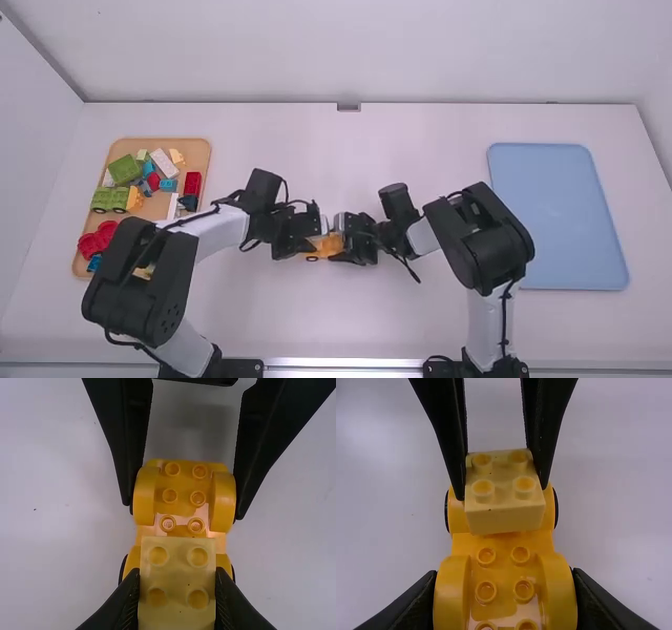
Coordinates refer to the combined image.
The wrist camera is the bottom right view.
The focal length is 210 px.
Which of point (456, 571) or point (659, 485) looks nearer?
point (456, 571)

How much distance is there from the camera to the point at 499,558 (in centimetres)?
9.1

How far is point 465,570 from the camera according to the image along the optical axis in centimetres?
8.1

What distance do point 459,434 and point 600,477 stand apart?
117mm

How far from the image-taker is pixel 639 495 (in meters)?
0.143

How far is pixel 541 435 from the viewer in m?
0.081

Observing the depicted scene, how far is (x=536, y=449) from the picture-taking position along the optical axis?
0.086 metres

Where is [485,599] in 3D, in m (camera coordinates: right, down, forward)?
(-0.007, 0.036, 0.078)

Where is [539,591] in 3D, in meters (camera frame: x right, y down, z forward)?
(0.014, 0.034, 0.082)

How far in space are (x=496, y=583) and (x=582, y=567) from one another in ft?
0.181

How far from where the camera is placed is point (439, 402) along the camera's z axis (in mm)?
68

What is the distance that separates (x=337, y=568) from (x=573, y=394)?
25.8cm

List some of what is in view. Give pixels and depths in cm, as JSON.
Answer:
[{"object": "brick", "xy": [505, 516], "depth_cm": 8.4}]

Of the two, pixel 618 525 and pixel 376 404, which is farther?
pixel 376 404

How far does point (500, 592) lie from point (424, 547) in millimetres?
61

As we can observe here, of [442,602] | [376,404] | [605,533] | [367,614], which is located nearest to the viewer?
[442,602]

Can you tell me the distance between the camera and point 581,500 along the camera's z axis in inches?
5.54

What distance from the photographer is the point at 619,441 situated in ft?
0.591
